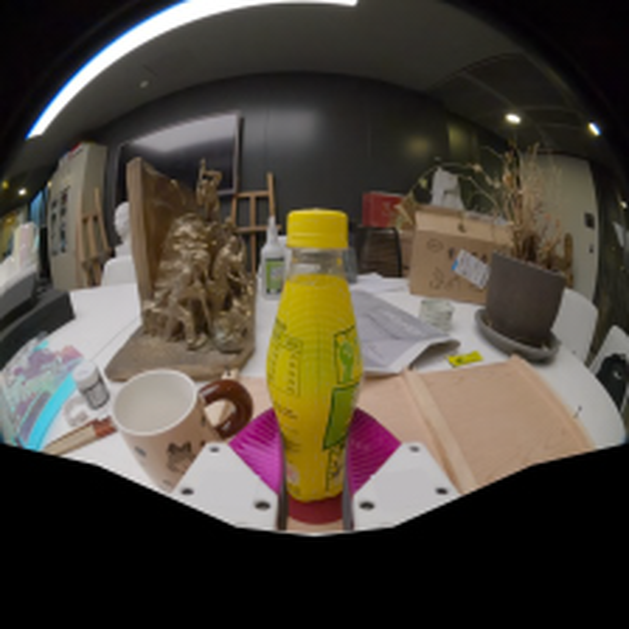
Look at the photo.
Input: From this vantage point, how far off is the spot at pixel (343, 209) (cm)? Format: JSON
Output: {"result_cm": 219.9}
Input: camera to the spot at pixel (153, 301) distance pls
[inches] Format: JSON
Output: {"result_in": 15.9}
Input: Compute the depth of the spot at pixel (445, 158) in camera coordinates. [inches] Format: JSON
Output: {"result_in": 80.3}
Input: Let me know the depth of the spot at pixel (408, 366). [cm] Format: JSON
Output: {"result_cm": 40.1}
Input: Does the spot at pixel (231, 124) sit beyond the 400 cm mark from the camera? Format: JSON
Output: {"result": false}
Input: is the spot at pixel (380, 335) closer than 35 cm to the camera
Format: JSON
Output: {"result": false}
